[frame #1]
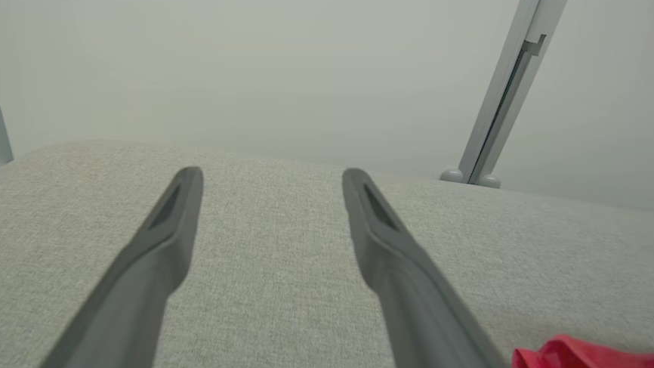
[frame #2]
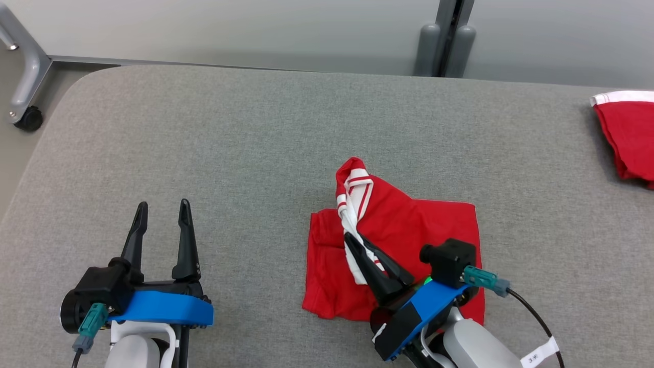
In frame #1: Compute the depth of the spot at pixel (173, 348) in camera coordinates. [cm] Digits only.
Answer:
20.1
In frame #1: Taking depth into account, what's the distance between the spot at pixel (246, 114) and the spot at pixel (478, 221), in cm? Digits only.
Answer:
48.5
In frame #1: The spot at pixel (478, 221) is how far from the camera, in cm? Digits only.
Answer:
36.7
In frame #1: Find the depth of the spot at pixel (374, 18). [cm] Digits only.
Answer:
61.4
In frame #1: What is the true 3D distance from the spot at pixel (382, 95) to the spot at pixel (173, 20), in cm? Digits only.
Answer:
40.2
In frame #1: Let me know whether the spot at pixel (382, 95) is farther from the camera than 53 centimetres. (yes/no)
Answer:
Yes
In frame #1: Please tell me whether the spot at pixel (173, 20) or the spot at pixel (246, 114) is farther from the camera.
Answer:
spot at pixel (246, 114)
